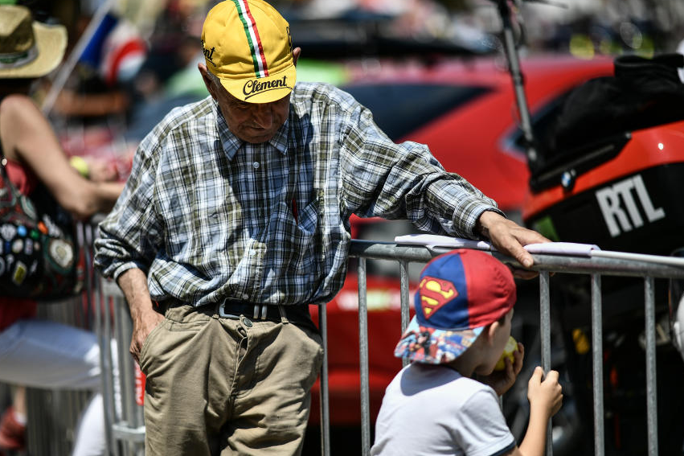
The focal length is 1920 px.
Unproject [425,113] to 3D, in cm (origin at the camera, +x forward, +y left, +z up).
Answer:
(1054, -46, 62)

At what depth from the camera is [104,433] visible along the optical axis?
690cm

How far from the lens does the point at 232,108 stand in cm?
497

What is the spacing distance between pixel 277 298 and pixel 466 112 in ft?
18.2

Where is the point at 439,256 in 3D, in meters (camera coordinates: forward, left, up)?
(4.88, -0.25, -0.07)

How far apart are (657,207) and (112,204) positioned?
223 centimetres

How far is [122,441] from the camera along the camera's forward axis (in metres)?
6.72

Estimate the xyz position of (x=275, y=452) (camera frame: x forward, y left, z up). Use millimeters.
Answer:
(5141, 178, -599)

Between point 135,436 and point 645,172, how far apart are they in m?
1.95

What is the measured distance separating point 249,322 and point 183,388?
0.82 ft

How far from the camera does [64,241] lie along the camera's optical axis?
702 cm

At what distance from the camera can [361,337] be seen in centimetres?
550

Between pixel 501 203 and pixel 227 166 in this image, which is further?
pixel 501 203

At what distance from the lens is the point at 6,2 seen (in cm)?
788

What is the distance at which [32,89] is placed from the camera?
7.54 meters

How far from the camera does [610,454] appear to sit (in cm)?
950

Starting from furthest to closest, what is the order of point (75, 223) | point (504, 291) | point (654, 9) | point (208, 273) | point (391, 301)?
point (654, 9) → point (391, 301) → point (75, 223) → point (208, 273) → point (504, 291)

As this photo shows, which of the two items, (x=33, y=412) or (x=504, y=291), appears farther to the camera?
(x=33, y=412)

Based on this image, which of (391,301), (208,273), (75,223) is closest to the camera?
(208,273)

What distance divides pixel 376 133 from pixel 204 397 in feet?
2.77

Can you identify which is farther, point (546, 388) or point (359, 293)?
point (359, 293)

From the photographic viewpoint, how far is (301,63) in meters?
14.5

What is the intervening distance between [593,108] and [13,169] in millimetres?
2069
